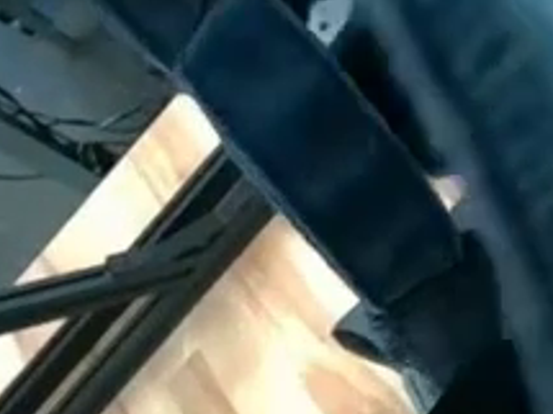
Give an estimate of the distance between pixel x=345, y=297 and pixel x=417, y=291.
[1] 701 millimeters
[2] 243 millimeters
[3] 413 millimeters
[3] 413 millimeters
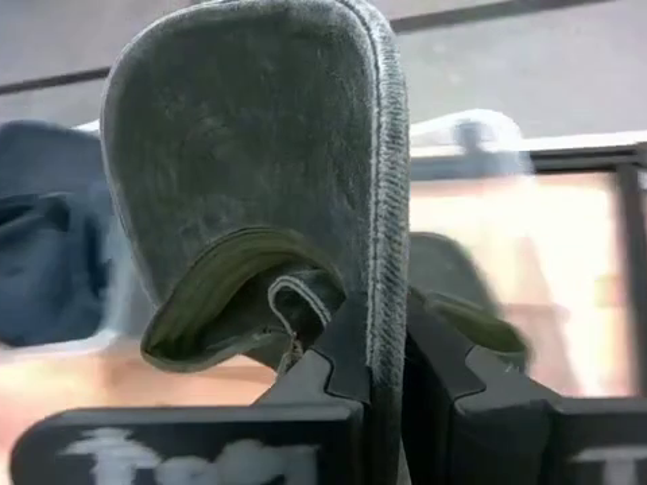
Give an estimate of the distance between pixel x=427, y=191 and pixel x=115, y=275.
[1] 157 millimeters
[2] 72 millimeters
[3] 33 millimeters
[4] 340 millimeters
[4] 340 millimeters
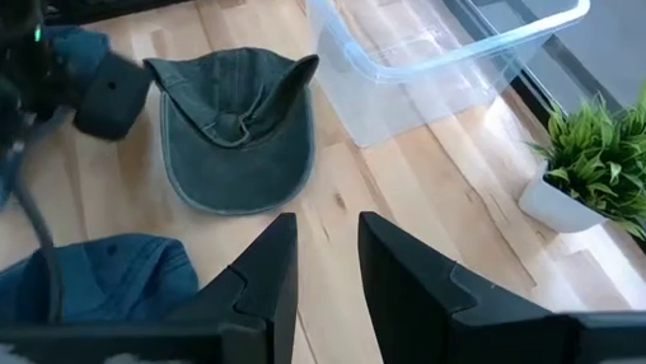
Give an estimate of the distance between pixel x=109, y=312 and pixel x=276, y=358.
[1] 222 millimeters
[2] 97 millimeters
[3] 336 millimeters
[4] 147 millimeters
[3] 336 millimeters
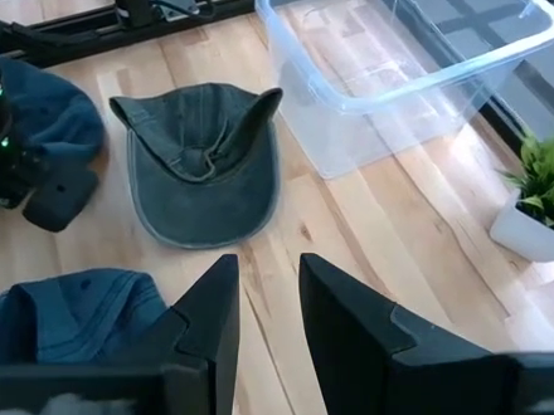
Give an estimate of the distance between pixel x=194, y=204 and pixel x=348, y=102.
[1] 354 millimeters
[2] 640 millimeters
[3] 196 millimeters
[3] 196 millimeters
